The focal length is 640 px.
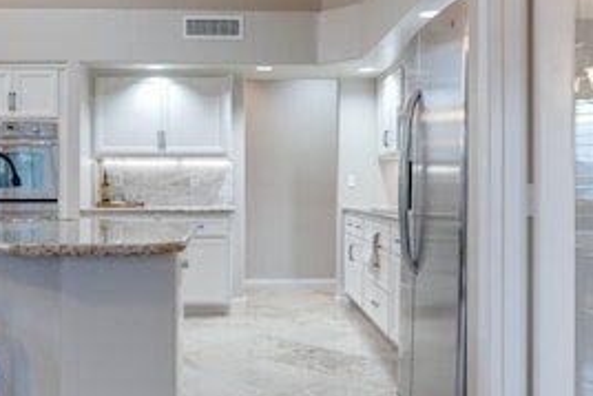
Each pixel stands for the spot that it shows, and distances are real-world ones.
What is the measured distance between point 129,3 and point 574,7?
449 centimetres

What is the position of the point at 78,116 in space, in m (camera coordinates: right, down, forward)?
(-1.89, -0.71, 5.36)

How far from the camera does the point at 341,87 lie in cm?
622

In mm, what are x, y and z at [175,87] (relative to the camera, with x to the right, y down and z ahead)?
(-1134, -1033, 5822)

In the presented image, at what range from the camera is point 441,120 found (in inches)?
110

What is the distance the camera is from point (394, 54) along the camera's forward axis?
16.7ft

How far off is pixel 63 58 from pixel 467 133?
4.03 meters

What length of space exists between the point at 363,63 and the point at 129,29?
204 cm

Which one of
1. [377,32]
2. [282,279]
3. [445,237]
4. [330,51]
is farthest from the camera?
[282,279]

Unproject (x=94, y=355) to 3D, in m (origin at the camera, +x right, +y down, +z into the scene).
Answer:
(-0.79, 0.60, 2.43)

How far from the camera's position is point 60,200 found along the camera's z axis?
212 inches

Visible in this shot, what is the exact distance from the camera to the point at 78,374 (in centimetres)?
243

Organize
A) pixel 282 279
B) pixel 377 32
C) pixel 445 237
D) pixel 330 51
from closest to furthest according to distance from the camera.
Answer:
pixel 445 237, pixel 377 32, pixel 330 51, pixel 282 279

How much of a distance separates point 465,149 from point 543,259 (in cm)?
52

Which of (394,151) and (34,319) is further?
(394,151)

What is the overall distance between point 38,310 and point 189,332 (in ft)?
8.21

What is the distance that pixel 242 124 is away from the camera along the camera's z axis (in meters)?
5.98

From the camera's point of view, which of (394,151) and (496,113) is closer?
(496,113)

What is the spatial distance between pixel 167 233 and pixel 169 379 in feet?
2.02

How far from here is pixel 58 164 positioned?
537 cm

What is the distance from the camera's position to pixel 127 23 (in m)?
5.36

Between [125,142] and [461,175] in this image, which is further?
[125,142]

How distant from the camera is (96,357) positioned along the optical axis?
2427mm
